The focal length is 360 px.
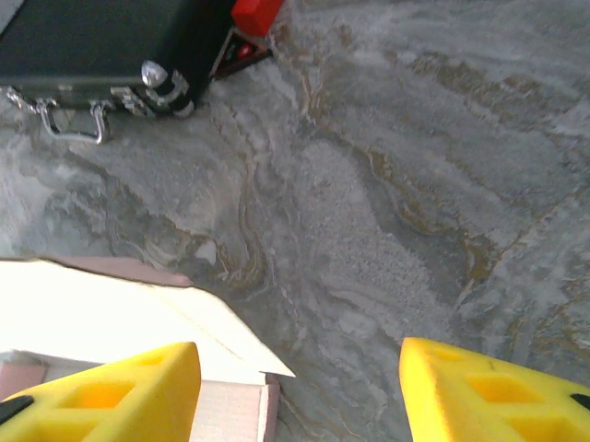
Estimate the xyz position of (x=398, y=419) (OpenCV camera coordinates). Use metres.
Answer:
(0.059, 0.114, 0.205)

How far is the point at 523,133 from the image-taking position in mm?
245

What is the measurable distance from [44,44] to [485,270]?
0.486m

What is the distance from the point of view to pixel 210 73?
369mm

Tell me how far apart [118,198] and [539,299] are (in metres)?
0.355

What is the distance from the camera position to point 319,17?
36.0cm

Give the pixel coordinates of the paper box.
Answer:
[121,305]

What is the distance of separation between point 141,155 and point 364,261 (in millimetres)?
256

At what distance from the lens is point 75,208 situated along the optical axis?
36.9cm

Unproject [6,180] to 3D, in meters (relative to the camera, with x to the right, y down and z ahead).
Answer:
(-0.349, -0.049, 0.430)

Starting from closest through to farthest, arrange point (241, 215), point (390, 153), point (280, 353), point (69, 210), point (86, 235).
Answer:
1. point (280, 353)
2. point (390, 153)
3. point (241, 215)
4. point (86, 235)
5. point (69, 210)

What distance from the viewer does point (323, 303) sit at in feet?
0.807

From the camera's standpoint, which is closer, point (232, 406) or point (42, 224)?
point (232, 406)

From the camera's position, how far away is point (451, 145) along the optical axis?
260mm

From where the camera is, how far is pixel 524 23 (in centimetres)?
27.9

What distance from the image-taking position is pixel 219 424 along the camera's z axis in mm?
236

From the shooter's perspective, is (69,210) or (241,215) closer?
(241,215)

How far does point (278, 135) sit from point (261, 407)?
0.701 ft
